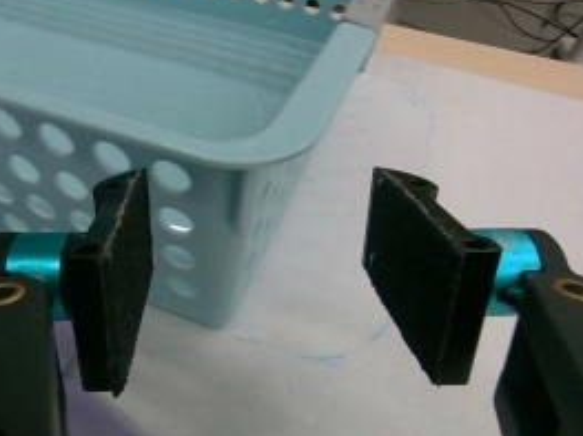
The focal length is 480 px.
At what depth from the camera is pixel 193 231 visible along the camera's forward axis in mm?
111

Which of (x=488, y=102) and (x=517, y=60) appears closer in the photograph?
(x=488, y=102)

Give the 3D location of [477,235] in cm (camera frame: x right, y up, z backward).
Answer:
(2.9, -0.3, -8.2)

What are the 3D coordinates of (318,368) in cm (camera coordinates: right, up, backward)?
(0.8, -4.7, -15.2)

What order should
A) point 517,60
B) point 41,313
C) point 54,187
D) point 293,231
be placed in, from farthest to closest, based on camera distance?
point 517,60 → point 293,231 → point 54,187 → point 41,313

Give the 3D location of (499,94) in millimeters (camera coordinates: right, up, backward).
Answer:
(109, 66, -276)

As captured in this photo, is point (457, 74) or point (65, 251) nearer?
point (65, 251)

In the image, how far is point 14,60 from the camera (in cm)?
24.1

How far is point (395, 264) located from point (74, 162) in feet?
0.23

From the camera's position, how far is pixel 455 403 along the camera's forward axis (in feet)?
0.50

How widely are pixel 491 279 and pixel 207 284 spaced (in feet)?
0.26

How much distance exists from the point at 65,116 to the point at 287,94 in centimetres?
16.2

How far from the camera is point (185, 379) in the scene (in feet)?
0.47

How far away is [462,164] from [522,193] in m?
0.03

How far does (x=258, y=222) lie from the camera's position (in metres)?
0.13

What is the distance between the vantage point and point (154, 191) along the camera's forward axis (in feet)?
0.31

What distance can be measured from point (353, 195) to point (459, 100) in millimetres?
99

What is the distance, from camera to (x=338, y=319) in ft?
0.54

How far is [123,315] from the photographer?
78 mm

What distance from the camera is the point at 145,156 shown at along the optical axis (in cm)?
9.1

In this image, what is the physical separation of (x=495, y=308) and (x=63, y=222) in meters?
0.11

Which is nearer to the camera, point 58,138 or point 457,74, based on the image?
point 58,138

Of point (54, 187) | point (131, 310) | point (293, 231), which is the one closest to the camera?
point (131, 310)
